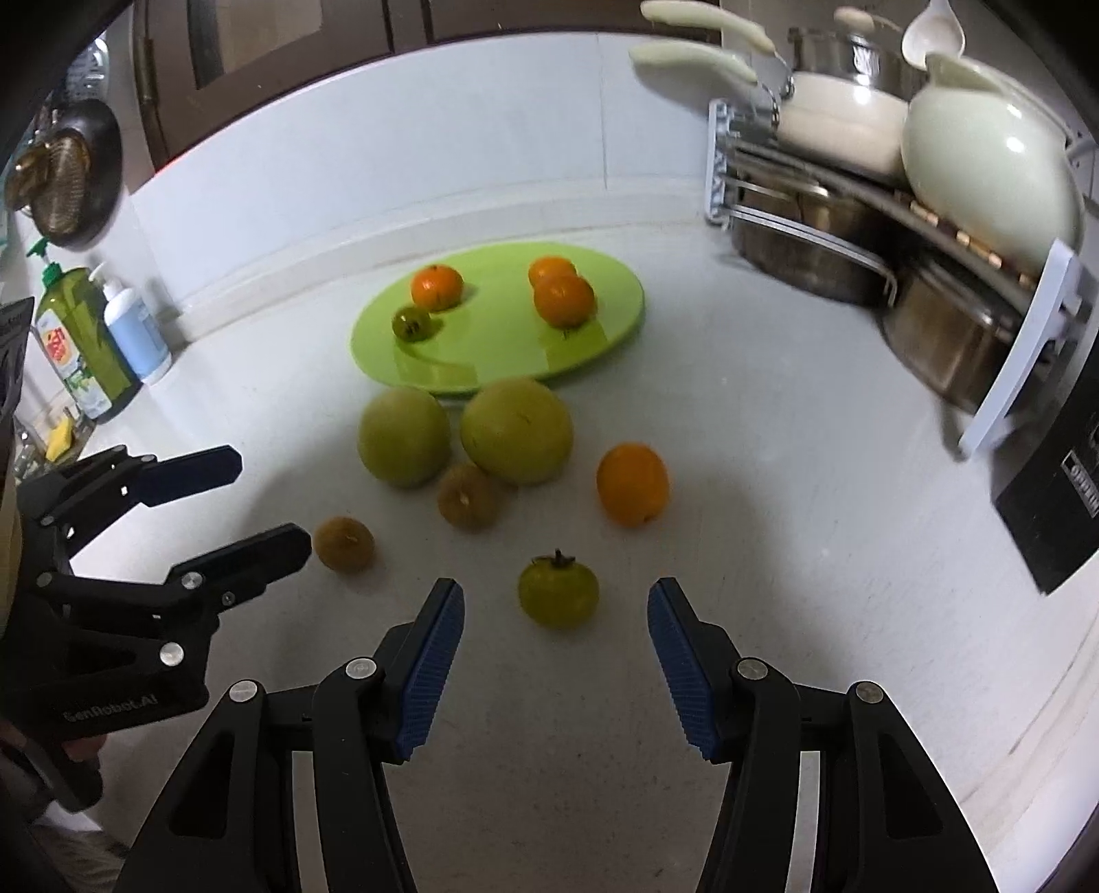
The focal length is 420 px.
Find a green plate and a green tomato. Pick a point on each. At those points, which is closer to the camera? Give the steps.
Green plate: pixel (605, 344), depth ≈ 24.5 cm
Green tomato: pixel (558, 593), depth ≈ 14.5 cm
Comparison: 14.5 < 24.5
Closer to the camera: green tomato
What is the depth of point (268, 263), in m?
0.381
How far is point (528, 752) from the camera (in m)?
0.129
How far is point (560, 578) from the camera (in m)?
0.147
